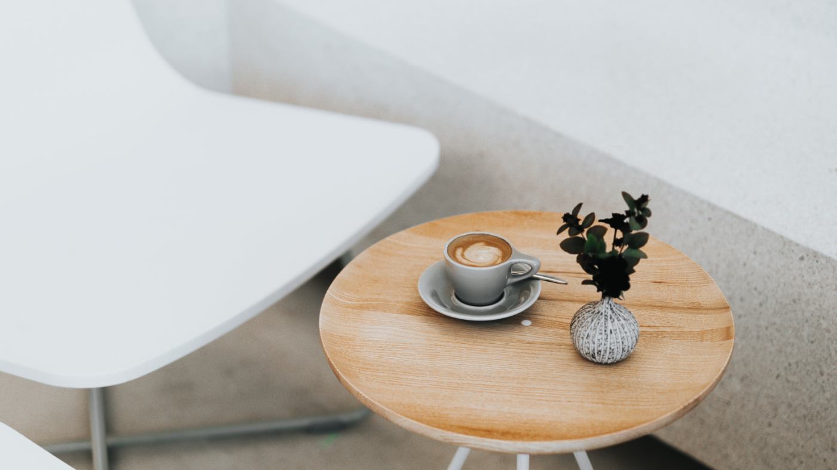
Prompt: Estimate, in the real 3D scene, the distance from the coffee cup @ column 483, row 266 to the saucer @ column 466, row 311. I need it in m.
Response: 0.07 m

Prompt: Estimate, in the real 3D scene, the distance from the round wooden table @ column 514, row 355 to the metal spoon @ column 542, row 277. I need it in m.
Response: 0.14 m

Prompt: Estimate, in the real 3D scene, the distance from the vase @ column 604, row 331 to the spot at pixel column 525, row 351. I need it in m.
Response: 0.10 m

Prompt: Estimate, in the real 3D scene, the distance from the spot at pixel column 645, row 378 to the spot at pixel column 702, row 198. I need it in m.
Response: 0.49 m

